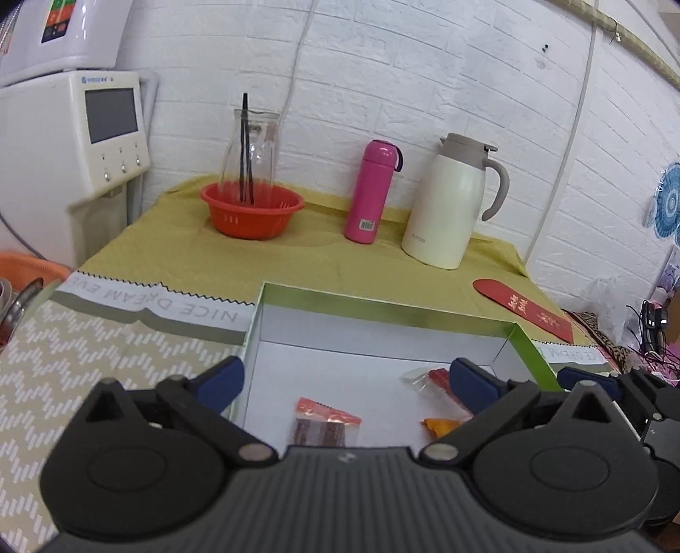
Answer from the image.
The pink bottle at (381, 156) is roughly 61 millimetres across.
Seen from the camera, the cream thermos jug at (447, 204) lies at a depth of 556 millimetres.
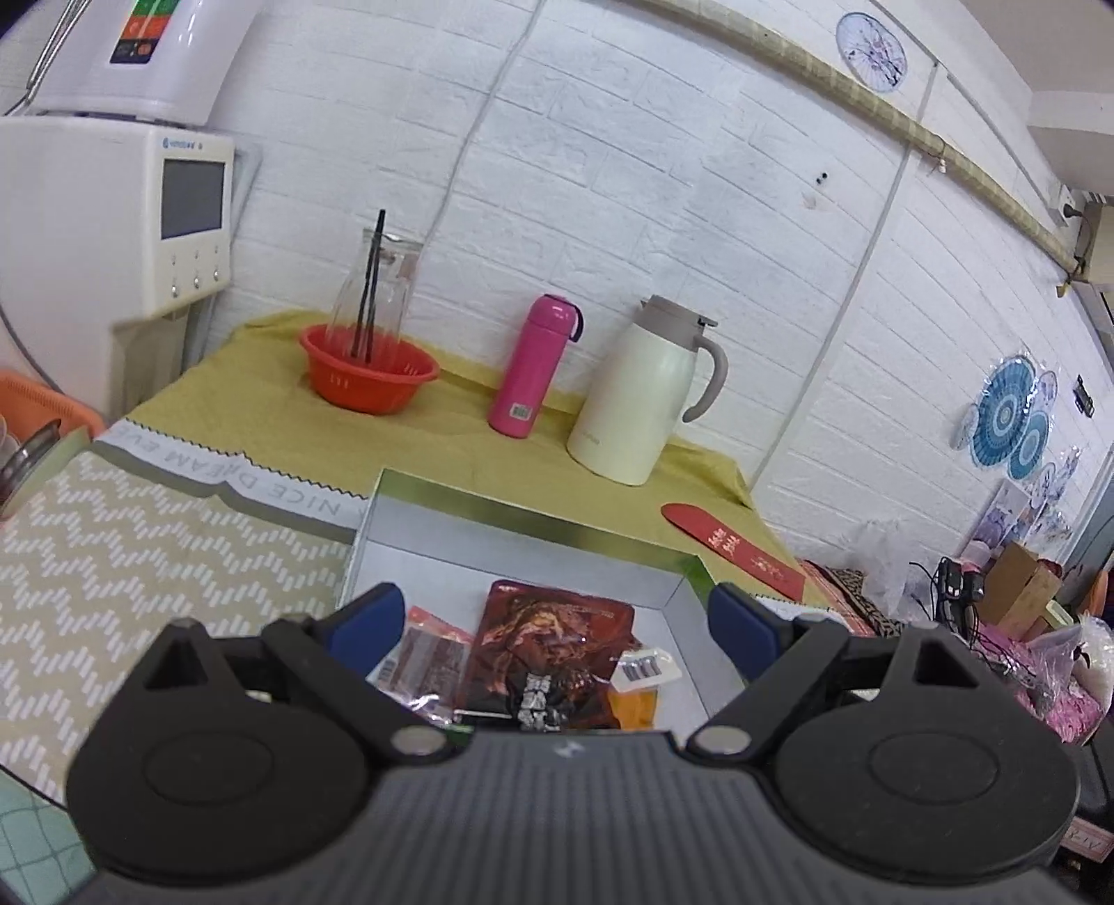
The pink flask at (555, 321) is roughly 61 millimetres across.
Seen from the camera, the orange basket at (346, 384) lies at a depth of 547 millimetres.
